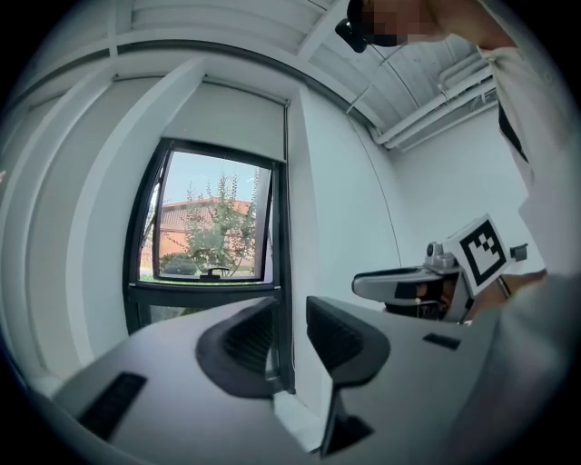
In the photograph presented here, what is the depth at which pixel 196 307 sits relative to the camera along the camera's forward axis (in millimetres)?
470

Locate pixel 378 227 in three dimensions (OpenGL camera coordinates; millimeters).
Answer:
(537, 24, -762)

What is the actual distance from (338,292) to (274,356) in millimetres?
604

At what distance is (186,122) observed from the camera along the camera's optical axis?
529 mm

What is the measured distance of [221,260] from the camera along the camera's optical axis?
0.75m

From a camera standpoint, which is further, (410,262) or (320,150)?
(410,262)

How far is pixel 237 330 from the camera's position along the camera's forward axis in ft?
0.21

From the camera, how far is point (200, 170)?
0.70 meters

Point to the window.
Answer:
[213, 227]

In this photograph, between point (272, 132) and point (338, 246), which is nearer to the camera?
point (338, 246)

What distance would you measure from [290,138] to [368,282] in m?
0.98

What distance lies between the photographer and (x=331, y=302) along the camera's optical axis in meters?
0.10

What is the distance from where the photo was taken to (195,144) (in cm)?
59.7

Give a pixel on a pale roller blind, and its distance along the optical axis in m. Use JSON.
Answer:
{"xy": [231, 123], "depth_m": 0.668}

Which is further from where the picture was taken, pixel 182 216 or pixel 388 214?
pixel 388 214

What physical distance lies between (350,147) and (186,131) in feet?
3.48

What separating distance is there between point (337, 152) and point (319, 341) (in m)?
0.91

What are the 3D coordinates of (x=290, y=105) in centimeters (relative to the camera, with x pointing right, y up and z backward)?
(-0.7, 105.7, -91.2)

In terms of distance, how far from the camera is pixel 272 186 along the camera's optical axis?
80.1 cm
